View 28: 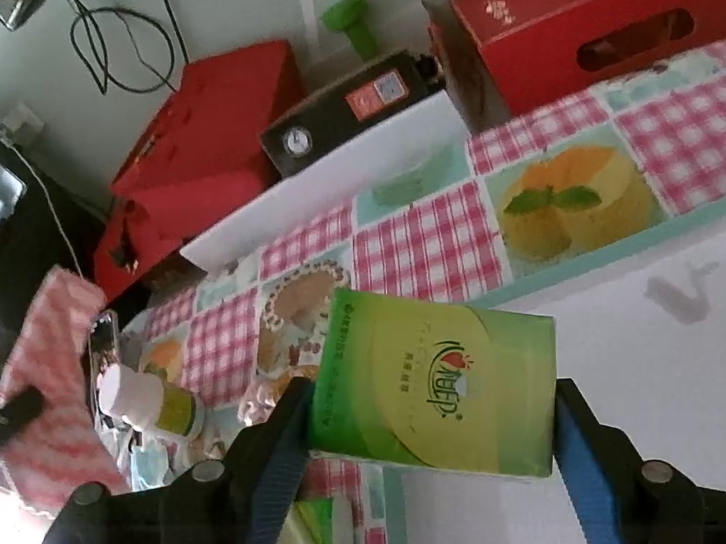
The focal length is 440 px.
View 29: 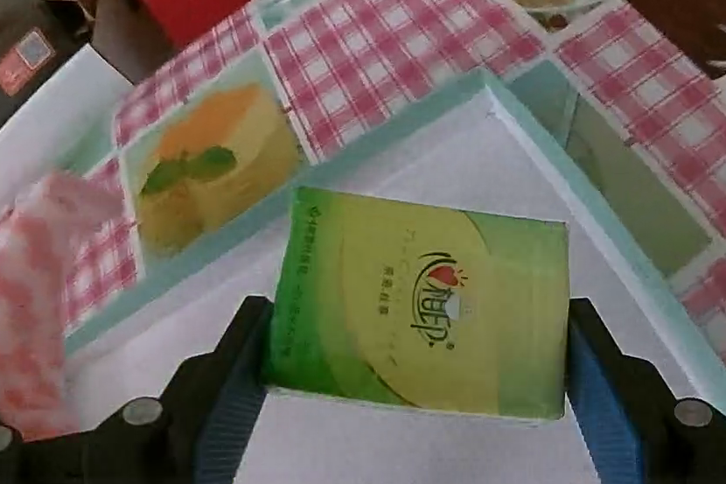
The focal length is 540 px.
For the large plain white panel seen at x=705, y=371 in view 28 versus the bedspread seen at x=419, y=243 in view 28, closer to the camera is the large plain white panel.
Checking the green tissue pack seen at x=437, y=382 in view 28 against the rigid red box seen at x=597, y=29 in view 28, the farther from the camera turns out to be the rigid red box.
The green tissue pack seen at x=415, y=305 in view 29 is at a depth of 10.6 cm.
